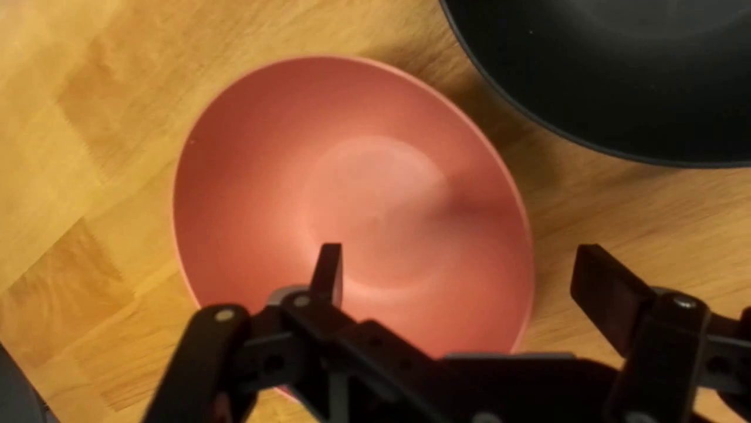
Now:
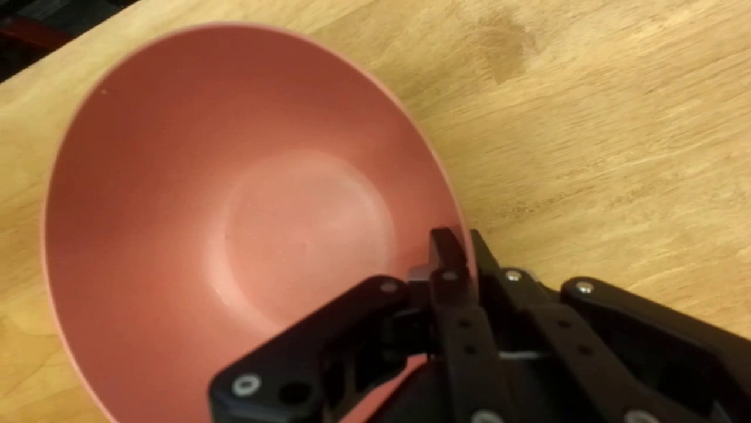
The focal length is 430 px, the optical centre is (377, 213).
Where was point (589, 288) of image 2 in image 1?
on the gripper
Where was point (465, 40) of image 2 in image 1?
out of view
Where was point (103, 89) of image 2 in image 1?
moved
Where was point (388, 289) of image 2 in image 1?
on the gripper
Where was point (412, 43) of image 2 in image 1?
out of view
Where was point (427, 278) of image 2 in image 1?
on the gripper
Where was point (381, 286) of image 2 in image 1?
on the gripper
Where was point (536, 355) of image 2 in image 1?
on the gripper
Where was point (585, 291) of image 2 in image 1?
on the gripper
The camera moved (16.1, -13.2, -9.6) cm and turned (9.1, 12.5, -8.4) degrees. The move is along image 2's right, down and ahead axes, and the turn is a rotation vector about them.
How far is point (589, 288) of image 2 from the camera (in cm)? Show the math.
In image 1: it moves with the camera, so can't triangulate
Estimated depth ≈ 11.9 cm
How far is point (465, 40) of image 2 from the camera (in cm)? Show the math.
In image 1: out of view, so can't triangulate
Estimated depth ≈ 25.3 cm
